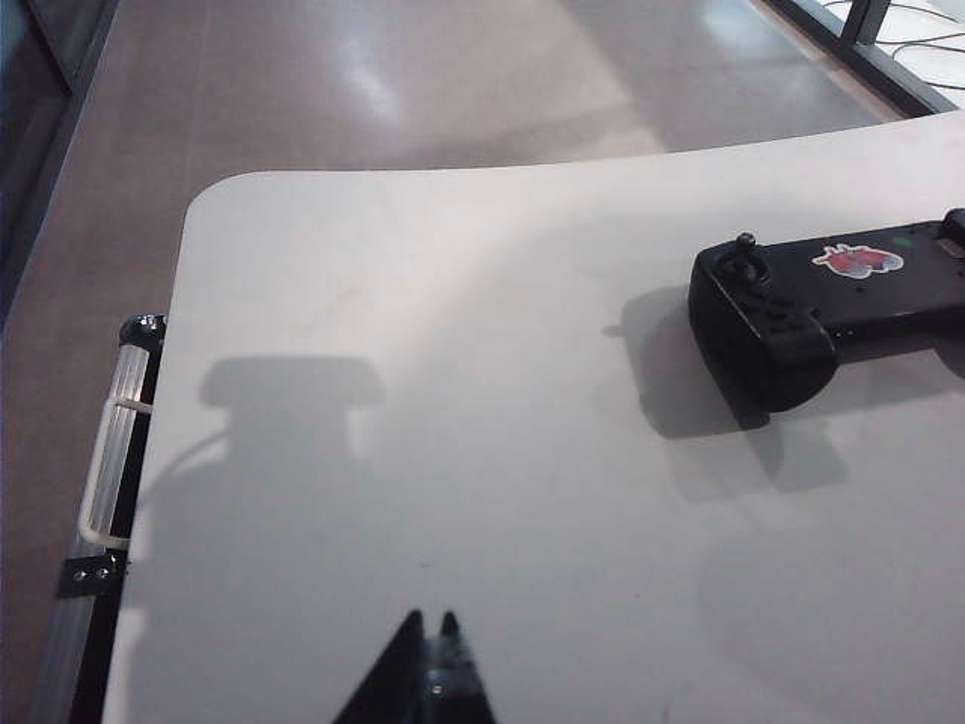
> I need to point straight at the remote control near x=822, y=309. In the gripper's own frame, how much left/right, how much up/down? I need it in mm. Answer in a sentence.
The gripper should go 183 mm to the right and 75 mm down.
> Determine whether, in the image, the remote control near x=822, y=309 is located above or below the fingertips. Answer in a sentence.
In the image, the remote control near x=822, y=309 is above the fingertips.
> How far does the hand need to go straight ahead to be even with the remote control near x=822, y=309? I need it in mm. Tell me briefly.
Roughly 275 mm ahead of the tips.
